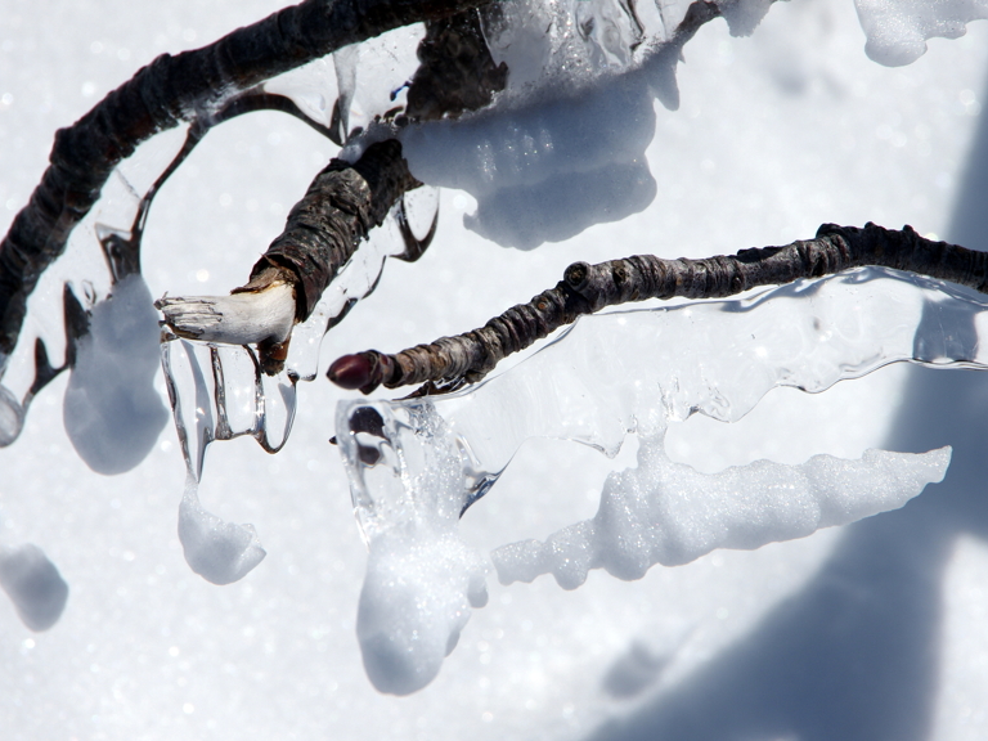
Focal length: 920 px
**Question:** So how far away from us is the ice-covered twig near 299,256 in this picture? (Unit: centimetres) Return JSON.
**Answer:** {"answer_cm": 17.0}

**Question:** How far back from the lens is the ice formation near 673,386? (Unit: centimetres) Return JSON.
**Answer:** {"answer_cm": 20.1}

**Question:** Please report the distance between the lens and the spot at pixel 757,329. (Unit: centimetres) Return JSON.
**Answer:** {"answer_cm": 20.2}

